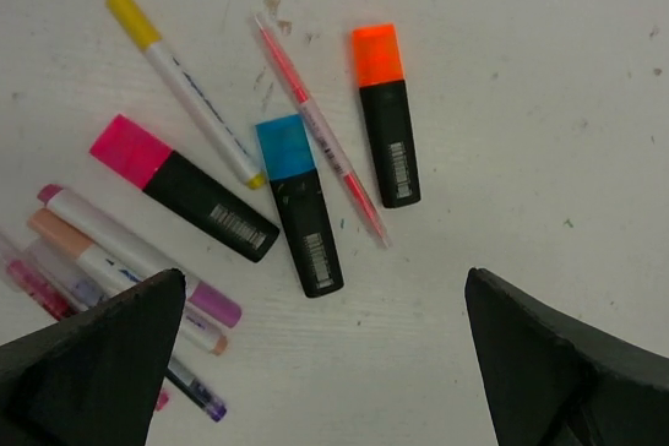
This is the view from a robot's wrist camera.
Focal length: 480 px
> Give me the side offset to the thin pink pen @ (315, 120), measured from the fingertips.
Left 15 mm
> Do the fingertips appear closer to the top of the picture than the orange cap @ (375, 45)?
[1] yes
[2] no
[2]
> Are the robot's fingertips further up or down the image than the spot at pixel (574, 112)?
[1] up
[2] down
[2]
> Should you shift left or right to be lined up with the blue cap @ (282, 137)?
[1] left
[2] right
[1]
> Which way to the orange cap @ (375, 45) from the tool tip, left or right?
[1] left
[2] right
[2]
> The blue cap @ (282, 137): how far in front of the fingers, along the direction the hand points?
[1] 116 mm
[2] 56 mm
[1]
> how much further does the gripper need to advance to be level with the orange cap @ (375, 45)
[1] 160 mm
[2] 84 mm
[1]
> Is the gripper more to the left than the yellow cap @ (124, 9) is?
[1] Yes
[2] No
[2]
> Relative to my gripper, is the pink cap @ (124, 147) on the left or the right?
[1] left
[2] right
[1]
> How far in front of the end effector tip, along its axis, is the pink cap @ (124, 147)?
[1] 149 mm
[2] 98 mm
[2]
